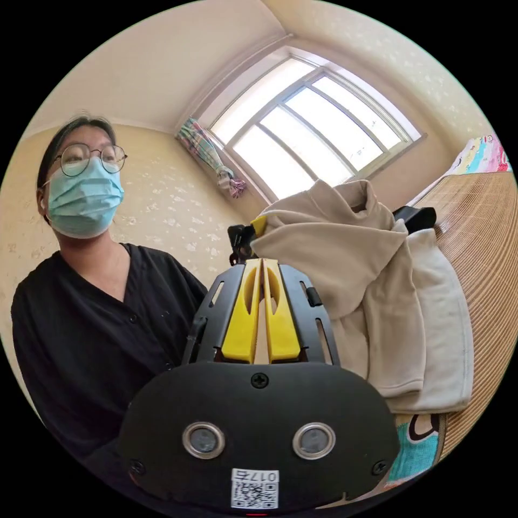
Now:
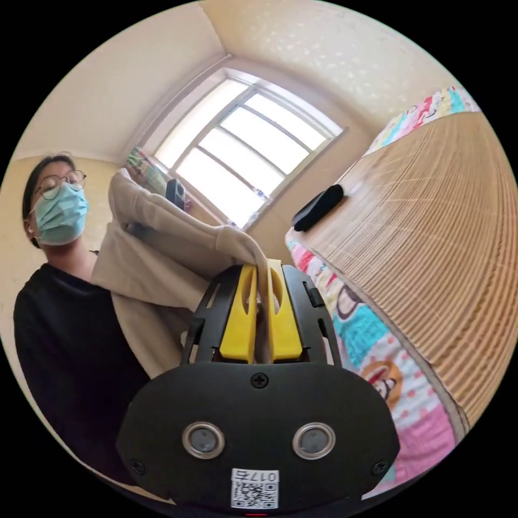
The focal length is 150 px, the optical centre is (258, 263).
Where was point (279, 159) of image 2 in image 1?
[349, 152]
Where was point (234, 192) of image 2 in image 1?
[294, 180]
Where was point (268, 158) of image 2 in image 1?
[337, 148]
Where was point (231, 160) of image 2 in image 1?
[295, 144]
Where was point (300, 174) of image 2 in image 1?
[372, 174]
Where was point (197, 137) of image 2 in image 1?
[258, 114]
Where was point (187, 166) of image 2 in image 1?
[245, 144]
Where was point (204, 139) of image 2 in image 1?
[266, 117]
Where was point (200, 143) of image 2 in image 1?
[261, 121]
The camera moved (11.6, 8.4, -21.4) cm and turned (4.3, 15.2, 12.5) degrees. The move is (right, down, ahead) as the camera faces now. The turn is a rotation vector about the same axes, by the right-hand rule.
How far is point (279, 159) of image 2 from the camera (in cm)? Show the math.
In image 1: (349, 152)
Lens distortion: too large to triangulate
Depth by eye ≈ 191.3 cm
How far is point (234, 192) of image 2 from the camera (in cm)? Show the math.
In image 1: (294, 180)
Lens distortion: too large to triangulate
Depth by eye ≈ 211.6 cm
